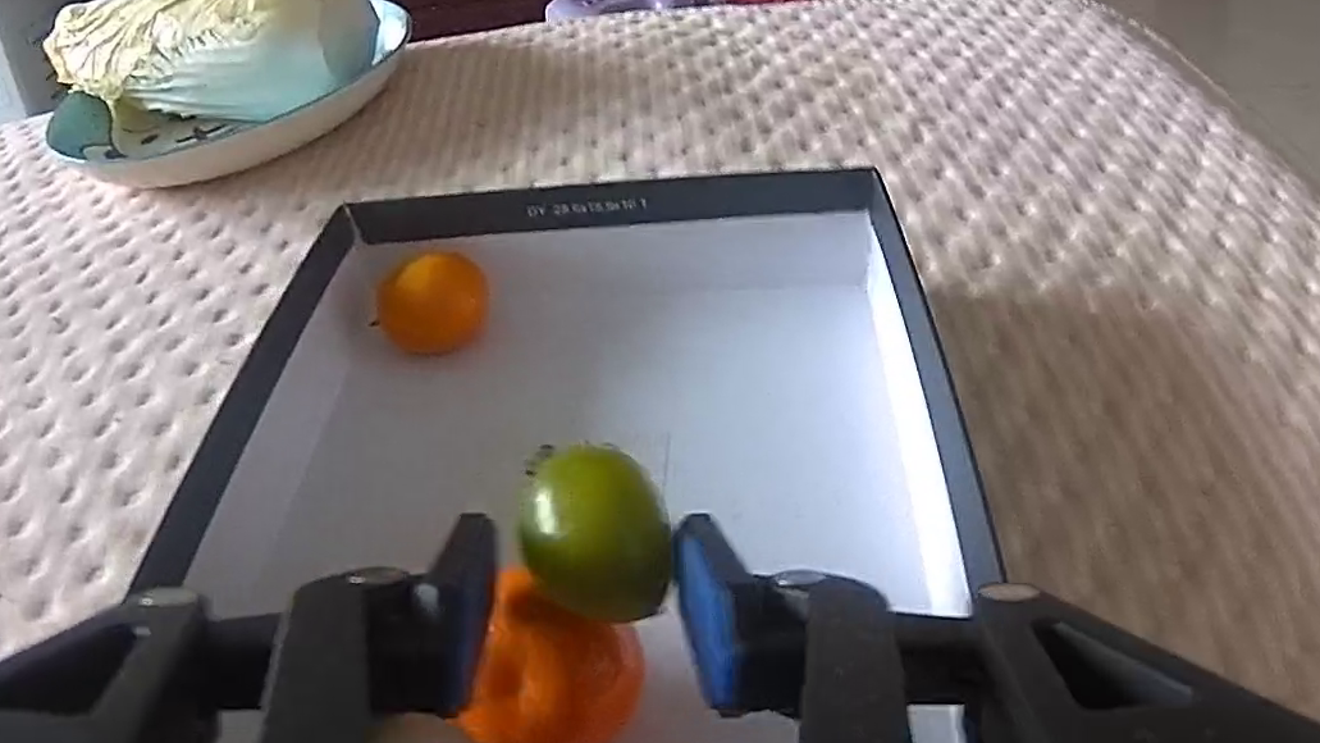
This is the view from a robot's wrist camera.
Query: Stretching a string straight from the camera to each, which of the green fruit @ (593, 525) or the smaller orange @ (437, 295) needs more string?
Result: The smaller orange.
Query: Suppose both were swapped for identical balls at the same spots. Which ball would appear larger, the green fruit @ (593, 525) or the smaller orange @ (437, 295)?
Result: The green fruit.
